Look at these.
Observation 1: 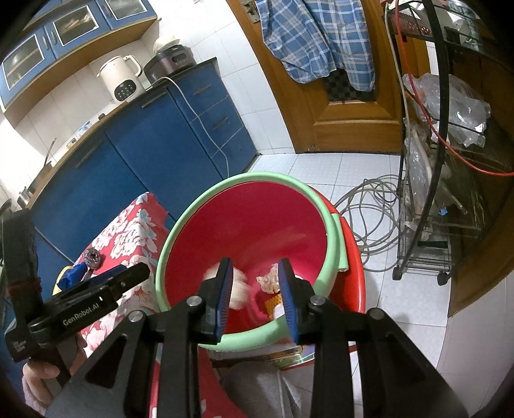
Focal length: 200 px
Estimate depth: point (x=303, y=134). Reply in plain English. I'd say 108.9 cm.
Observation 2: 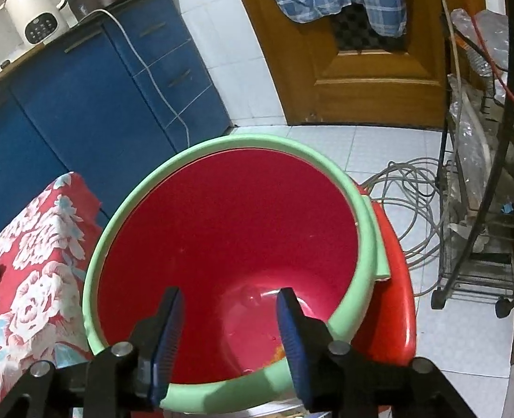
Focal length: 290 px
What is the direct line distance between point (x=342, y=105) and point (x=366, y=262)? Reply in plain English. About 104.2 cm.
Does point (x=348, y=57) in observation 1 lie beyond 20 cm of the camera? Yes.
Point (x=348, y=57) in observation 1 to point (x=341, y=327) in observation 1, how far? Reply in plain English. About 91.8 cm apart.
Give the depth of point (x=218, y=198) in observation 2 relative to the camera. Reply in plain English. That's 32.1 cm.
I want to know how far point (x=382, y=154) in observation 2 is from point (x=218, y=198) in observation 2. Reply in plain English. Estimated: 84.4 cm.
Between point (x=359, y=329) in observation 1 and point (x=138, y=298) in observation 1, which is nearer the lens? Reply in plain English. I'd say point (x=359, y=329) in observation 1.
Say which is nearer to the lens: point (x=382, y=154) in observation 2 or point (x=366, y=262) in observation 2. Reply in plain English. Point (x=366, y=262) in observation 2, I think.
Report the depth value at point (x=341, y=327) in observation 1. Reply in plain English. The depth is 6.0 cm.
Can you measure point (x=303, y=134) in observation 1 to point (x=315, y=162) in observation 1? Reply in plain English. My estimate is 18.6 cm.
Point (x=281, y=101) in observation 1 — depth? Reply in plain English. Roughly 97.1 cm from the viewpoint.
